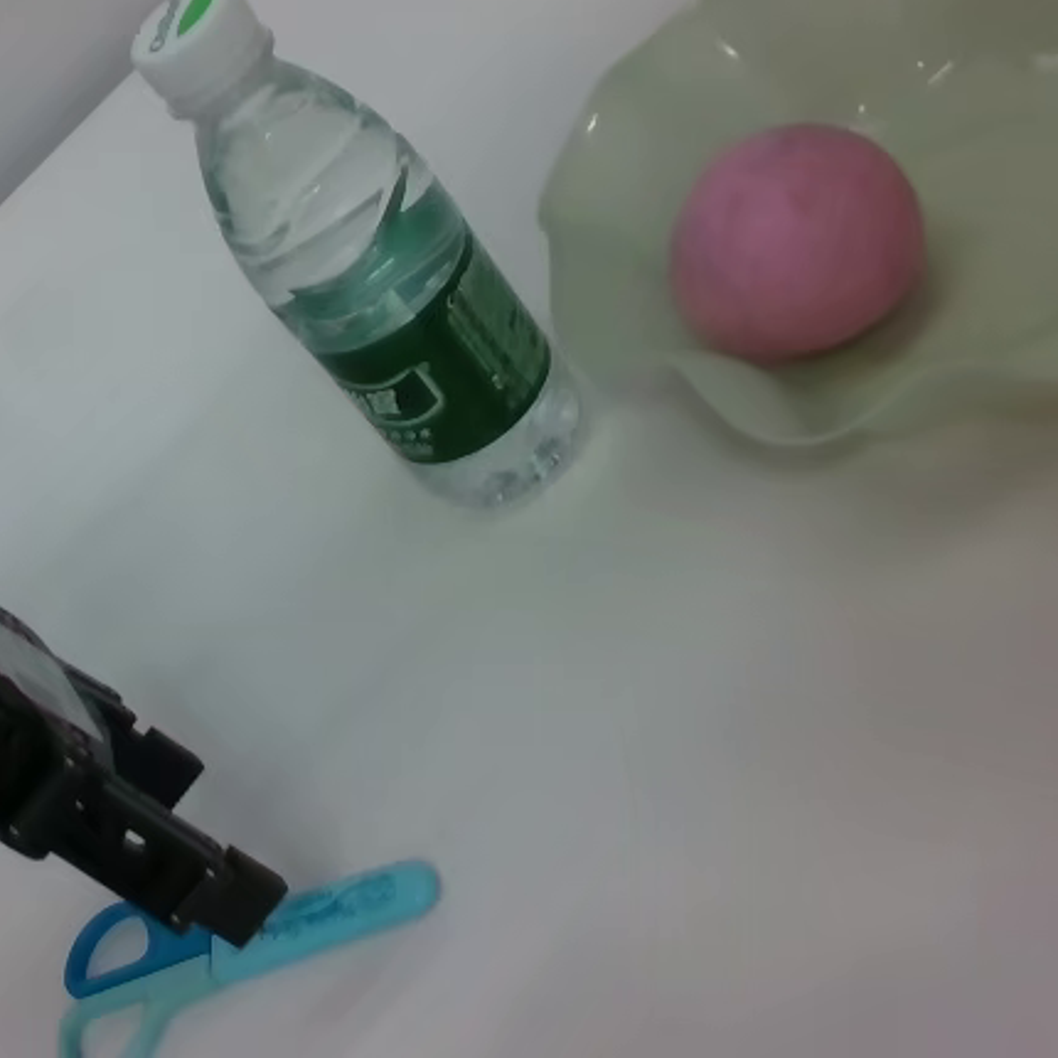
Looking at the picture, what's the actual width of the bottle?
5.7 centimetres
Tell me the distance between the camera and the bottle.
39.6 centimetres
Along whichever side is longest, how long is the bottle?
17.7 centimetres
